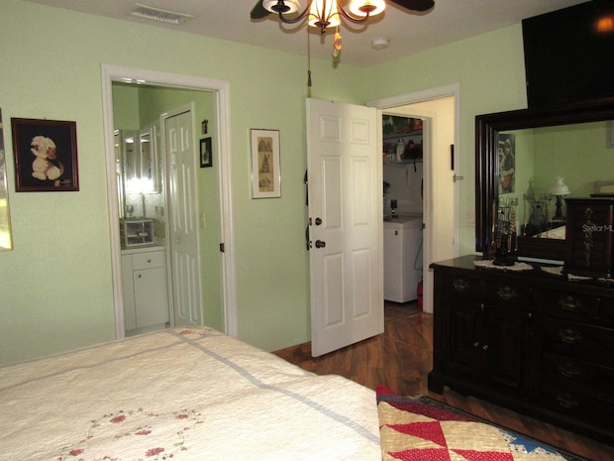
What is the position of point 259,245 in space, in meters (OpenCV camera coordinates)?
(-0.38, 0.12, 3.56)

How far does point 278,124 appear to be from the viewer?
3616mm

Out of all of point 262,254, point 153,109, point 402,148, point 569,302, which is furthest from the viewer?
point 402,148

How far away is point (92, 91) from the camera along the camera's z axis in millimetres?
2743

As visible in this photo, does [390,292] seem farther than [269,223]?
Yes

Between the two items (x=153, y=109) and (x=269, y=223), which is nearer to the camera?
(x=269, y=223)

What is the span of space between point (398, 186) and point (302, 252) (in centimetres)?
259

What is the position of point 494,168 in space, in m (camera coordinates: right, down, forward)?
(1.34, -0.45, 3.20)

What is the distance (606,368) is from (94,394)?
2.36 metres

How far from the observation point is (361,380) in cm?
328

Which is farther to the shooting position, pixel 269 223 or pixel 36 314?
pixel 269 223

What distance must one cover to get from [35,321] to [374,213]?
277 cm

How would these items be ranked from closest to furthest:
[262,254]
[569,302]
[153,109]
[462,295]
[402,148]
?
1. [569,302]
2. [462,295]
3. [262,254]
4. [153,109]
5. [402,148]

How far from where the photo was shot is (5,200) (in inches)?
97.8

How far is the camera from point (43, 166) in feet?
8.51

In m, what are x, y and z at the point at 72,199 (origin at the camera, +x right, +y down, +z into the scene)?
(-1.43, -0.19, 2.70)

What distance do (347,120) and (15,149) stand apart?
2434mm

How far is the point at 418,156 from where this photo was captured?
5527 millimetres

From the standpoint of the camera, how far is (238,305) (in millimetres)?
3458

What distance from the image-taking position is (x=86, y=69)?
2719 millimetres

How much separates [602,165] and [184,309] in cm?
354

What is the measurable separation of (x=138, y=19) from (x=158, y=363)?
7.26 ft

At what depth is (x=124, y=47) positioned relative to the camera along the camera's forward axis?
285cm
